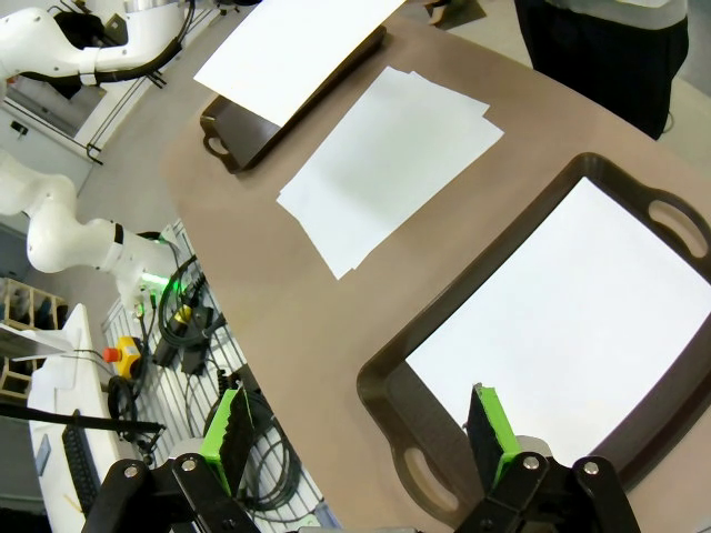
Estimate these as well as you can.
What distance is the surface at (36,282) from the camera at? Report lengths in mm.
about 3506 mm
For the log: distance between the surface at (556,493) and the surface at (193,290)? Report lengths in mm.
about 891 mm
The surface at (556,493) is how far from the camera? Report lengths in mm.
about 81 mm
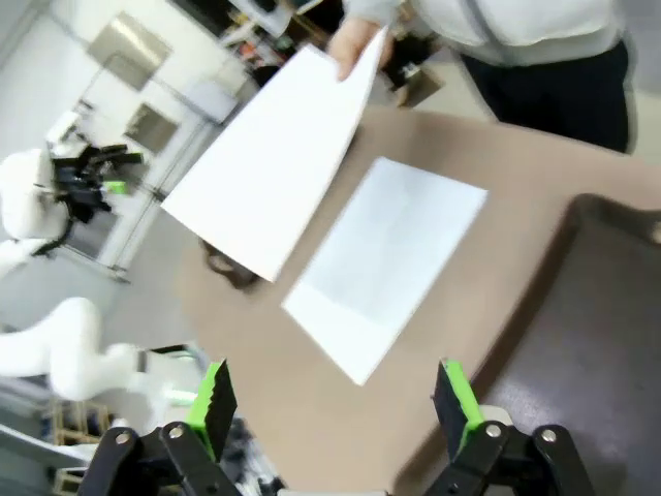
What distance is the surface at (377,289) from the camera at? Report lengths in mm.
about 498 mm
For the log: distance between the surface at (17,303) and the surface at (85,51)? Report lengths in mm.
about 2889 mm
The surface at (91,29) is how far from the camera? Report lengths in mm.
about 2649 mm
